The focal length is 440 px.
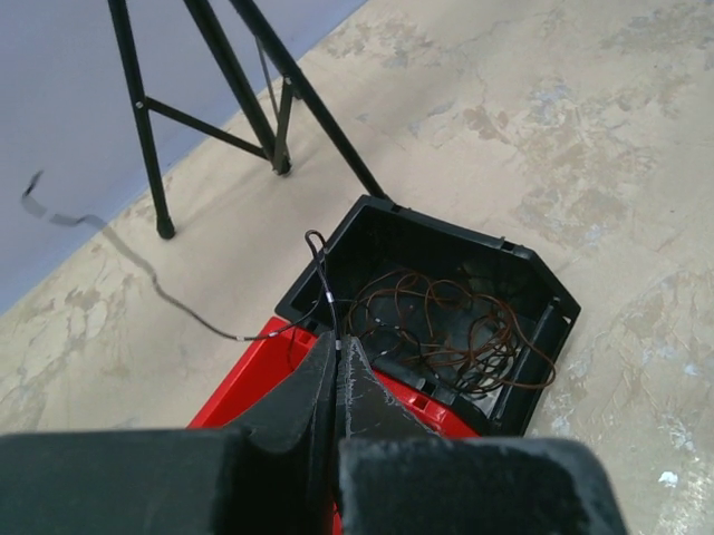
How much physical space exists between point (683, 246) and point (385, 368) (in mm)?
268

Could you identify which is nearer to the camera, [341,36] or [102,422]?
[102,422]

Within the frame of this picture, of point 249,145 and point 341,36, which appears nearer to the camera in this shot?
point 249,145

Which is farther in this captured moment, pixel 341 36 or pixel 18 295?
pixel 341 36

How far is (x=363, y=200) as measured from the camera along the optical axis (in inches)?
13.64

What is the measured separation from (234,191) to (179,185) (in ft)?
0.28

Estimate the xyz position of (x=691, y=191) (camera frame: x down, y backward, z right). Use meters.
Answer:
(-0.069, -0.371, 0.282)

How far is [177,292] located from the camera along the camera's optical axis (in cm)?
44.5

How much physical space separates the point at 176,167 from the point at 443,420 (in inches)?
18.95

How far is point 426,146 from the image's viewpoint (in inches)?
18.67

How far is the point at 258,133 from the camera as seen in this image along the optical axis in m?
0.45

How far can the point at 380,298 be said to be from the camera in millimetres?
381

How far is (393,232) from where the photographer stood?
35.0 centimetres

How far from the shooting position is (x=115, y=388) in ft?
1.31

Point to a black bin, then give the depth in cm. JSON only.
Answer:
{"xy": [469, 251], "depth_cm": 31.2}

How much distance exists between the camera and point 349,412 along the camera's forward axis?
0.266ft

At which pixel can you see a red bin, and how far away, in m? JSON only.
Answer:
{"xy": [240, 390], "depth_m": 0.292}

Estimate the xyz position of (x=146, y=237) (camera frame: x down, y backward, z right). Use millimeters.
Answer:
(-38, -502, -252)

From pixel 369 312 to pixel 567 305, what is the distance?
156 mm
